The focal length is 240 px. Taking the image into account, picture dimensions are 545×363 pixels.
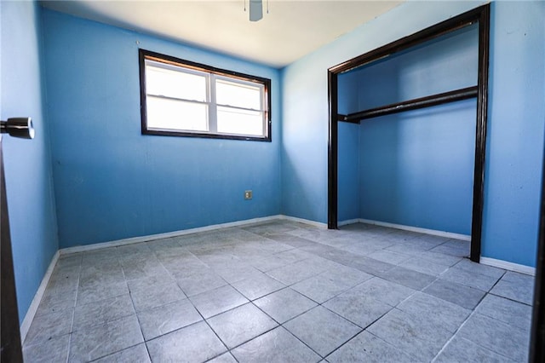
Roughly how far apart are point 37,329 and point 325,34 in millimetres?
3695

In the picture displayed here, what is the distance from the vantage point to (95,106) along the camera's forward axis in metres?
2.57

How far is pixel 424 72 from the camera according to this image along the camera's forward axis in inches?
119

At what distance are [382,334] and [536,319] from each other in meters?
1.00

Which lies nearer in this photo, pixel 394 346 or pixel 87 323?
pixel 394 346

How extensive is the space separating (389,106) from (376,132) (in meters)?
0.60

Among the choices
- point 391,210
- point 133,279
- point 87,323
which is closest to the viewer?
point 87,323

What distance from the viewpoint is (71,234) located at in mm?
2463

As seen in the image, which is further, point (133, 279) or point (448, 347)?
point (133, 279)

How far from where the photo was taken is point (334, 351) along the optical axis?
1077mm

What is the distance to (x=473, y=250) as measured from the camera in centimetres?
206

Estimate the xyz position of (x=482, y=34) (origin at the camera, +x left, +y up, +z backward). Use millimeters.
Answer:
(-1732, 1212, -1949)

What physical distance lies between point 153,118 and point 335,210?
2694 millimetres

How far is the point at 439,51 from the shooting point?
288 centimetres

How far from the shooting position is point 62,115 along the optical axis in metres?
2.42

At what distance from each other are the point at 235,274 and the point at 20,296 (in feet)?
4.00

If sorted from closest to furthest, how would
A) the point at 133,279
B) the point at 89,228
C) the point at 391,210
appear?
the point at 133,279
the point at 89,228
the point at 391,210

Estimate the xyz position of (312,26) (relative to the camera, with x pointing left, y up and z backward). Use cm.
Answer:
(-47, 182, -279)

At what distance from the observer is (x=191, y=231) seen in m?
3.19

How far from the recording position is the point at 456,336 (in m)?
1.16

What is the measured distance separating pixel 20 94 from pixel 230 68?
2.47 meters

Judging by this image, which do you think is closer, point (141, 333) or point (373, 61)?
point (141, 333)

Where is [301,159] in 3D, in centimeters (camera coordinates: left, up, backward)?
(-45, 34, -373)
